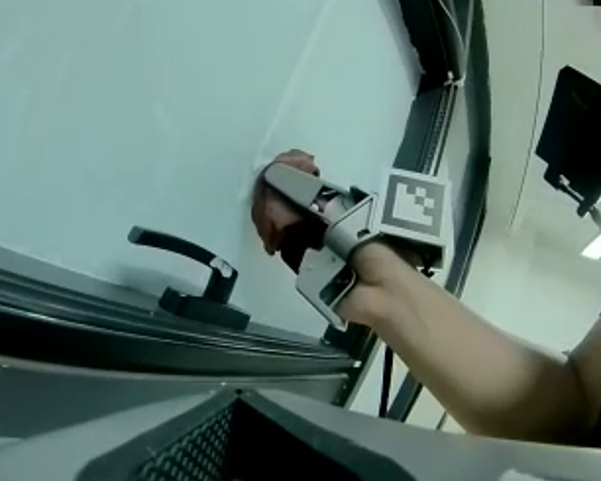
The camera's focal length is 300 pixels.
Estimate the real-world distance between the point at <497, 211> and the point at <273, 360>. (Unit: metres)
Answer:
3.683 m
Would you say the point at <160, 209> or the point at <342, 399> is farther from the camera?
Answer:
the point at <342, 399>
closer to camera: the point at <273, 360> or the point at <146, 26>?
Answer:
the point at <146, 26>
Need to know the nearer one: the point at <252, 12> or the point at <493, 240>.
Answer:
the point at <252, 12>
Tell me the distance from the viewpoint to the point at <497, 211>. (Unit: metres)
Answer:
3.200 m
